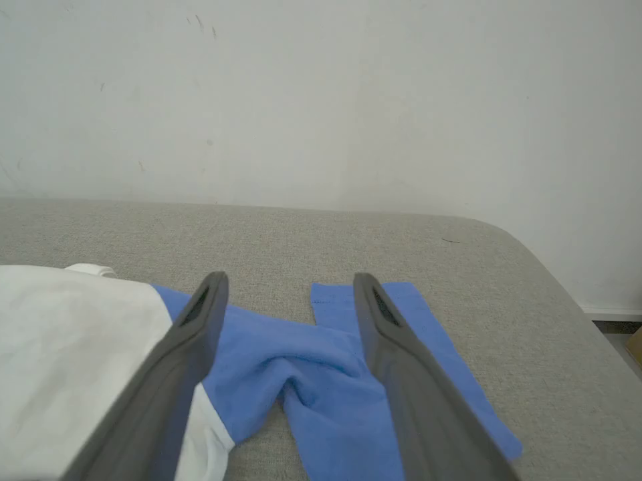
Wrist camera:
Question: The creased blue sleeve at pixel (327, 373) is how far from the camera?
Answer: 8.1 inches.

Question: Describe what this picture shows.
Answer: Two dark gripper fingers reach over a blue and white piece of clothing lying on a grey surface in front of a scuffed white wall.

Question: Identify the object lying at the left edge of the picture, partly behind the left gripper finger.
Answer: It is the white part of a piece of fabric that looks like a garment.

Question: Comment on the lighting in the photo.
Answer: Soft, even and slightly dim

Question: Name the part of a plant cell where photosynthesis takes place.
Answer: The chloroplast

